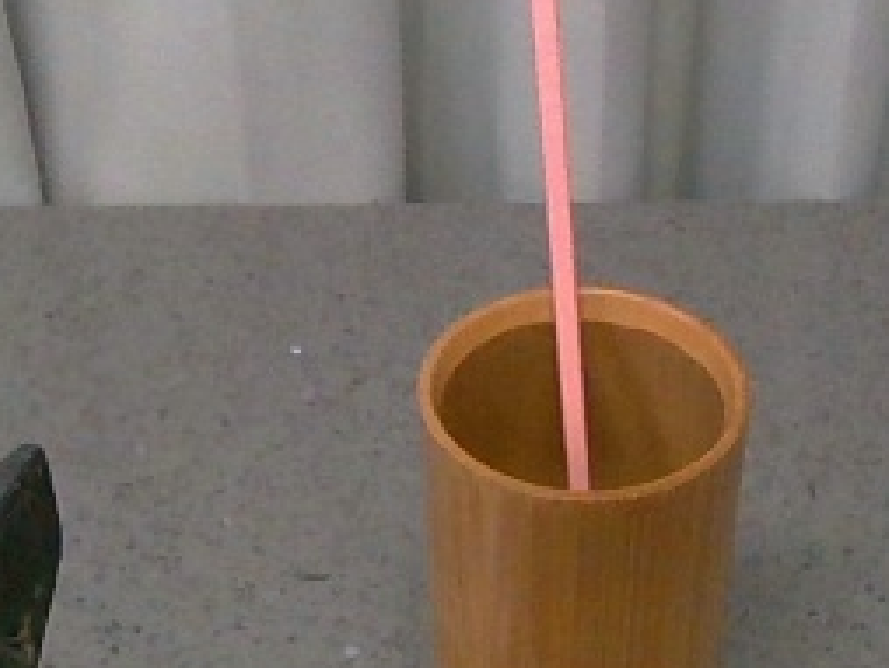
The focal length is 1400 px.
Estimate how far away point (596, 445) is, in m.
0.404
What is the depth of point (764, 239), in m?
0.649
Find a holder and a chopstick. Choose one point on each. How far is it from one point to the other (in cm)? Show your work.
Holder: at (579, 575), depth ≈ 33.0 cm
Chopstick: at (558, 194), depth ≈ 37.7 cm
Gap in the image plane ≈ 9.0 cm
Depth gap = 37.7 - 33.0 = 4.7 cm
Total distance = sqrt(gap in the image plane^2 + depth gap^2) = sqrt(9.0^2 + 4.7^2) = 10.2 cm
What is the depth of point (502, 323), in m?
0.375
